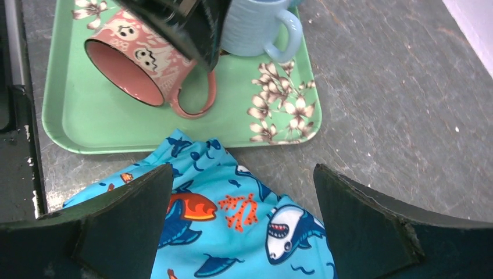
With y measured downward from the top of the image, whose center has the higher y number, the pink cup at pixel column 139, row 61 or the light blue cup at pixel column 256, row 17?

The pink cup.

If motion from the pink cup at pixel column 139, row 61's position to the light blue cup at pixel column 256, row 17's position continued one more equal step, would it end up to the left or right of the light blue cup at pixel column 256, row 17?

Right.

If the camera image were flipped horizontally, on which side of the light blue cup at pixel column 256, row 17 would the pink cup at pixel column 139, row 61 appear, left or right?

Right.

